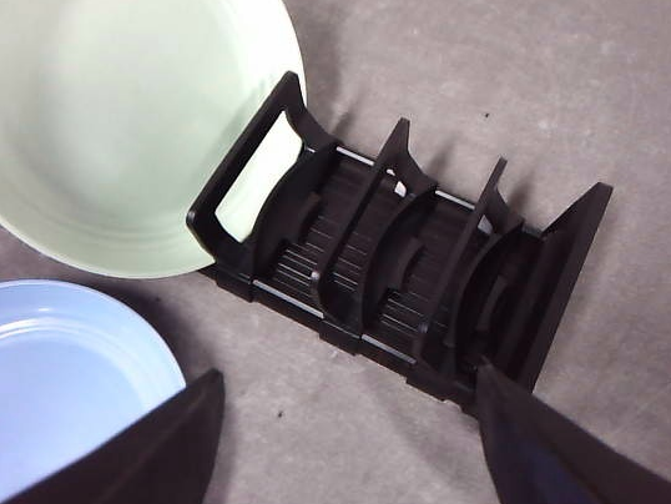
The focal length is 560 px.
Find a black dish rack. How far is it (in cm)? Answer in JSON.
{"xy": [419, 278], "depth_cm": 33.3}
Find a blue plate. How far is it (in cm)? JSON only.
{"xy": [51, 366], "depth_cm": 31.9}
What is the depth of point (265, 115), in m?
0.298
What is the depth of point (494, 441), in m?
0.107
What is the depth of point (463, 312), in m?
0.308
